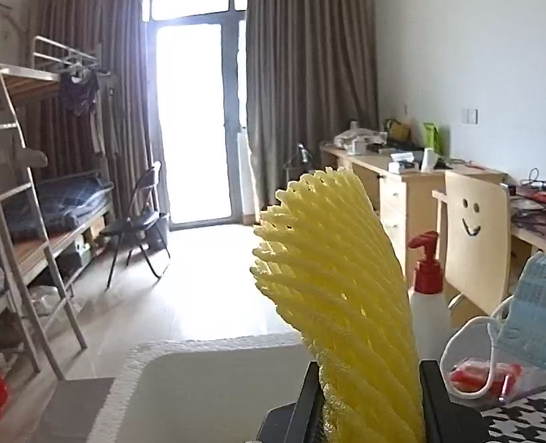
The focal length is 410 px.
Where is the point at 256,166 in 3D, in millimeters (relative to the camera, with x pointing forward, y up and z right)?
(3664, 489, -158)

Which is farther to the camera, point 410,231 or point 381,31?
point 381,31

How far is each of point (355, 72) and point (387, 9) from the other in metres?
0.671

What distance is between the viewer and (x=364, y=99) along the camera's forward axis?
3.604 meters

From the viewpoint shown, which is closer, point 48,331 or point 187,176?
point 48,331

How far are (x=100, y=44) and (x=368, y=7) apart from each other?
2453mm

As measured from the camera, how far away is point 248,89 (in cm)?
354.0

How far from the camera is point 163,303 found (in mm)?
2433

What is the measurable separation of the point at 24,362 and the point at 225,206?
242.9 cm

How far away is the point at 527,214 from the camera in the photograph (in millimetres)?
1032

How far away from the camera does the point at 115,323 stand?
87.39 inches

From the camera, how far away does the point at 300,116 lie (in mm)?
3617

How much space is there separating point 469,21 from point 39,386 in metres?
2.904

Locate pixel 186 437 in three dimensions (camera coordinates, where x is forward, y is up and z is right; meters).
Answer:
(0.258, -0.148, -0.069)

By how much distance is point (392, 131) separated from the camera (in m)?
2.883

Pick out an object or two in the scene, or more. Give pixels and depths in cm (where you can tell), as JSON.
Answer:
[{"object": "yellow foam net", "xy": [342, 337]}, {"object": "white foam box", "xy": [208, 403], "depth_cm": 25.8}]

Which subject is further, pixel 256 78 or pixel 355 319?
pixel 256 78

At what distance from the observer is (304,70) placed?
353.5 centimetres
